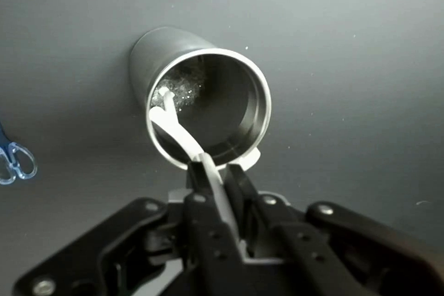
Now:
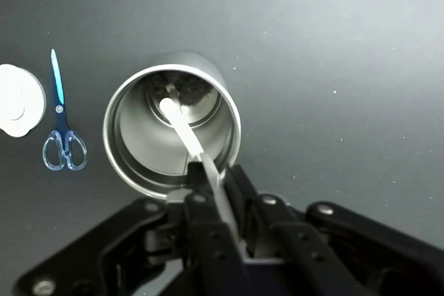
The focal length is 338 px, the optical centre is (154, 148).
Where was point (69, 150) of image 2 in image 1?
[17, 161]
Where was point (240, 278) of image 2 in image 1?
on the gripper
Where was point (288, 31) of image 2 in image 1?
[194, 2]
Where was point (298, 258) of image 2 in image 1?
on the gripper
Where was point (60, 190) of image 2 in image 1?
[18, 201]
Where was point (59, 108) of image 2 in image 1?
out of view
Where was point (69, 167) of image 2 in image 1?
[21, 177]
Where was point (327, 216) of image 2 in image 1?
on the gripper
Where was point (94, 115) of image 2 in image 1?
[31, 121]
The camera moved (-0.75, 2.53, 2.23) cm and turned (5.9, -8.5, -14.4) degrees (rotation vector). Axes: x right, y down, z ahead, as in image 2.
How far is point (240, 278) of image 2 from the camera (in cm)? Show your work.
Match in image 1: it moves with the camera, so can't triangulate
Estimated depth: about 7.8 cm
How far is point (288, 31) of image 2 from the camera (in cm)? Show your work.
Match in image 1: (194, 2)
Lens distortion: small
Without the rotation = (194, 2) rotated by (-5.9, 8.5, 14.4) degrees = (274, 58)
Disparity in y = 58 - 31 = 27 px
Pixels from centre = 58 - 148 = -90 px
Depth = (focal length * move down - pixels from centre * move ahead) / disparity = (338 * 2.53 - (-90) * 2.23) / 27 = (855.14 - (-200.7)) / 27 = 1055.84 / 27 = 39.1 cm
